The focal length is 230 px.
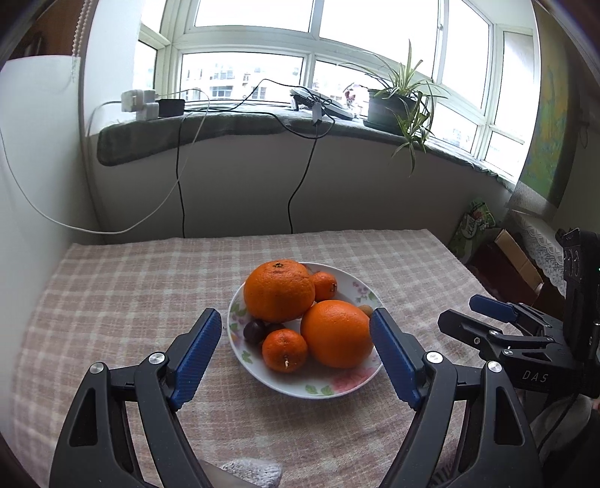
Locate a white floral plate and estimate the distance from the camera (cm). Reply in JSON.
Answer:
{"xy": [323, 387], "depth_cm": 17.9}

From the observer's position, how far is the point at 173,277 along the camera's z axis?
0.29 metres

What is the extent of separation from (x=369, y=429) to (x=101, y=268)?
42.5 cm

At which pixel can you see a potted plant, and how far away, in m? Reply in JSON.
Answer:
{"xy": [398, 105], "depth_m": 0.415}

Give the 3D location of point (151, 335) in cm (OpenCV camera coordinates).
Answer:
(-16.7, 9.9, 21.7)

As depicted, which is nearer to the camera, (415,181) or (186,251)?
(186,251)

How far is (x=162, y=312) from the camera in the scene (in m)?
0.24

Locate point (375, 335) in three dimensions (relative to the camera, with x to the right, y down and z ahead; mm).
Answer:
(40, 43, 105)

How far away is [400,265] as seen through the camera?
15.00 inches

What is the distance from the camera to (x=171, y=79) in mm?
769

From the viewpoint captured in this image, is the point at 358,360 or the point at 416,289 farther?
the point at 416,289

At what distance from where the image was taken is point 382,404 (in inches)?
7.24

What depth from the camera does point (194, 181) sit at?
0.42 m

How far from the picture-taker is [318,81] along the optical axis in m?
1.00

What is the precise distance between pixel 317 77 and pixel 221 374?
131.9 cm

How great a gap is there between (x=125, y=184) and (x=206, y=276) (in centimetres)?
31.4

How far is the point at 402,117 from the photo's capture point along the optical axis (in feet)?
1.37

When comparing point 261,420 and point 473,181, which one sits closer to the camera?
point 261,420

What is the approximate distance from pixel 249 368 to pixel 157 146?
0.43m
